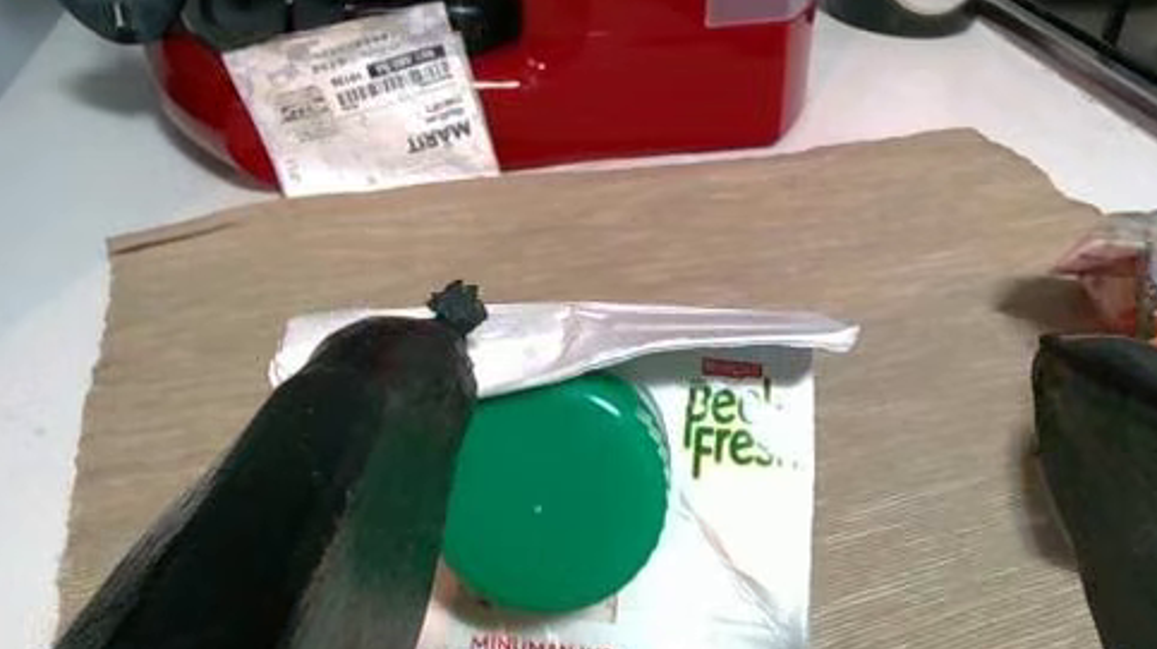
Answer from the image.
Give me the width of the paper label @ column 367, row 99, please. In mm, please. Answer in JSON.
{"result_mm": 75}
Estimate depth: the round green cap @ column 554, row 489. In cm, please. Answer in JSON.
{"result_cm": 11.4}
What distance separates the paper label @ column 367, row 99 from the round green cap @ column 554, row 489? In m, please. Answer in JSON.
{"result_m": 0.251}
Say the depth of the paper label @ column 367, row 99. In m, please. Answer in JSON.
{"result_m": 0.334}
